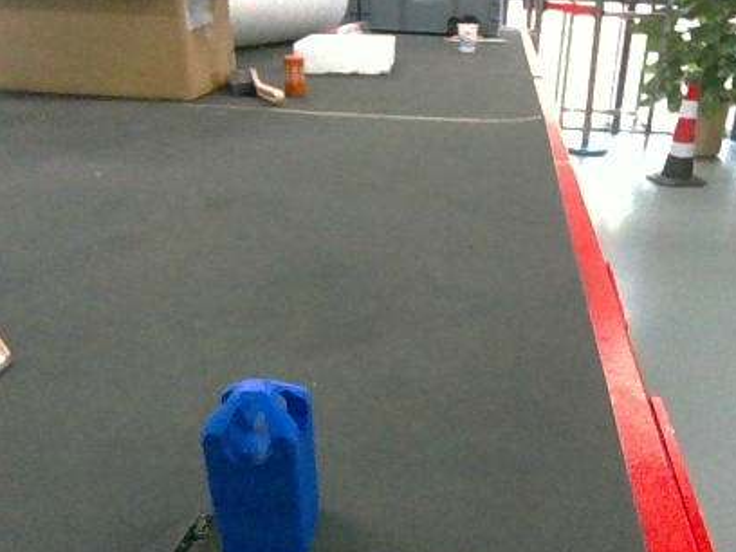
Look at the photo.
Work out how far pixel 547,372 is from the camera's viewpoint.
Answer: 55.0 cm
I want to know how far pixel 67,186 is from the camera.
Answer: 103.1 cm
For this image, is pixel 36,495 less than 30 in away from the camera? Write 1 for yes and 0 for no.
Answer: 1
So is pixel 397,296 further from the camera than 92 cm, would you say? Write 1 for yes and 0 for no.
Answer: 0
